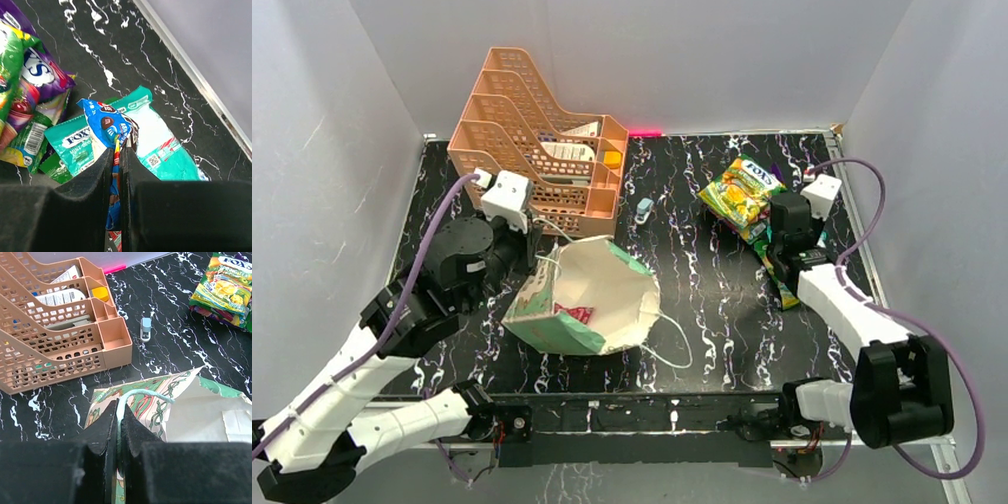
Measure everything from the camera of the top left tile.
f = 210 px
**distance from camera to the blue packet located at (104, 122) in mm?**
approx. 154 millimeters

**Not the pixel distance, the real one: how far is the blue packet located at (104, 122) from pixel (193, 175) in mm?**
approx. 127 millimeters

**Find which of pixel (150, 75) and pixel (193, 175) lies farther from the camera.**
pixel (150, 75)

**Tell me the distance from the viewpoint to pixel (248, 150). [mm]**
approx. 309 millimeters

